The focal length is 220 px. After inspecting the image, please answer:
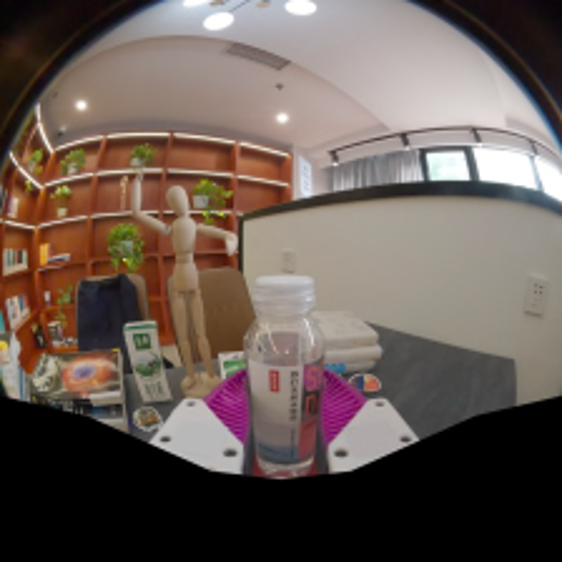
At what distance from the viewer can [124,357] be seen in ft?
1.941

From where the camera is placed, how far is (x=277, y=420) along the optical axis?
10.3 centimetres

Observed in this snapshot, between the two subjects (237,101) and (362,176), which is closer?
(237,101)

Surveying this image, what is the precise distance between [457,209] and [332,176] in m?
2.785

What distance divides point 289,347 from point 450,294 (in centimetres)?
56.8

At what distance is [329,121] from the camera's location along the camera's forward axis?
1.929m

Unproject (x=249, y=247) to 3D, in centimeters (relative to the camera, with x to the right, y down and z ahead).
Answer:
(-18.6, -18.5, 122.4)

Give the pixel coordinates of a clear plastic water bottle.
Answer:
(282, 367)

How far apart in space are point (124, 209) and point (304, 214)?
1.890 m

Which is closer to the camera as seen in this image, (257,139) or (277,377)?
(277,377)

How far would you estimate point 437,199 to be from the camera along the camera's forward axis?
1.483 ft

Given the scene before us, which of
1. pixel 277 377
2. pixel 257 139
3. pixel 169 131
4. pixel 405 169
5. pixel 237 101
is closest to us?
pixel 277 377

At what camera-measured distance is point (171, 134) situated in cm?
166.5

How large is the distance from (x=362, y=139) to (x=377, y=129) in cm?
24.9

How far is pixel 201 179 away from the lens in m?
2.091

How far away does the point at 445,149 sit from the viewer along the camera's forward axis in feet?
5.220

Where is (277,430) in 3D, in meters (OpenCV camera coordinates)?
(-0.003, 0.087, 0.104)

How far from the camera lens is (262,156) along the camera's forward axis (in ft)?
8.129
